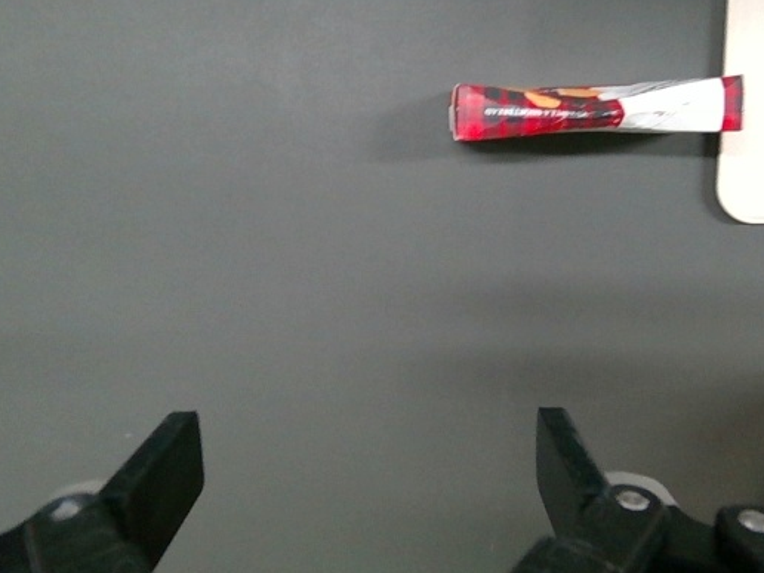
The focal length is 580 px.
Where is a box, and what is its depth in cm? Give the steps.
Position in the image: (595, 110)
Endpoints: (449, 113), (742, 104)
Size in pixels = √((742 - 449)² + (113 - 104)²) = 293 px
True size ≈ 20.9 cm
Depth = focal length · true size / size in pixels = 580 · 20.9 / 293 = 41.4 cm
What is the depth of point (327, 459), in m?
0.567
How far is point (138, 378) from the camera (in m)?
0.563
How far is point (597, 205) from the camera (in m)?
0.521
